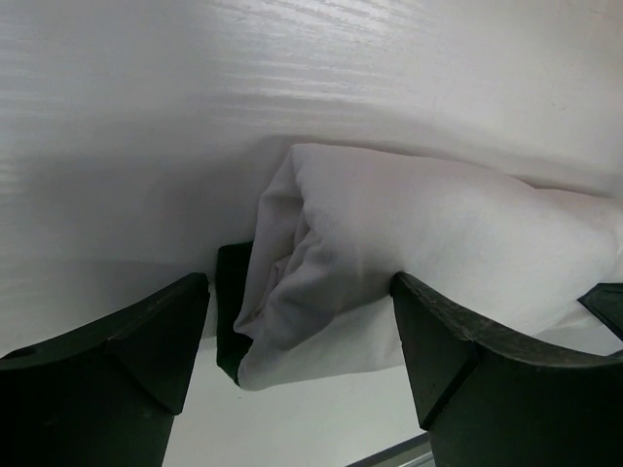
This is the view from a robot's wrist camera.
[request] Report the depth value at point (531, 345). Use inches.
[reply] It's roughly 3.0 inches from the lens.
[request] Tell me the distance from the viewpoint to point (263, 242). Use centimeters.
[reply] 14.1 centimeters.
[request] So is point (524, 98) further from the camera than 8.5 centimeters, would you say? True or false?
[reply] true
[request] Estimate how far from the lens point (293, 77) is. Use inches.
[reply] Approximately 5.1 inches.
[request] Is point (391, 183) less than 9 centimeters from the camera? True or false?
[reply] false
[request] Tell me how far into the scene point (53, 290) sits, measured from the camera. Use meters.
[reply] Point (53, 290) sits about 0.128 meters away.
